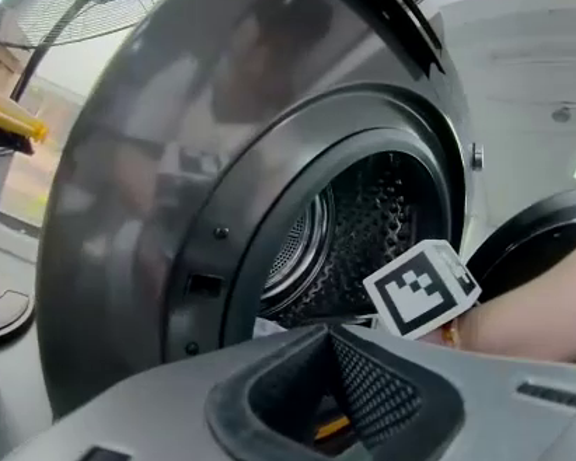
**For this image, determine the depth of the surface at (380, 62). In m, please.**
~0.141 meters

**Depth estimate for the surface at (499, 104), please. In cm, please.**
~144.2 centimeters

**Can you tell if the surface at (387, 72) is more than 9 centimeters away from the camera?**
yes

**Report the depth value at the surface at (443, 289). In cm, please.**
~12.9 centimeters

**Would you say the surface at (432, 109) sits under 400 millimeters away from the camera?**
yes

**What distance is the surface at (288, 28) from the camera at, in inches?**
~4.1 inches

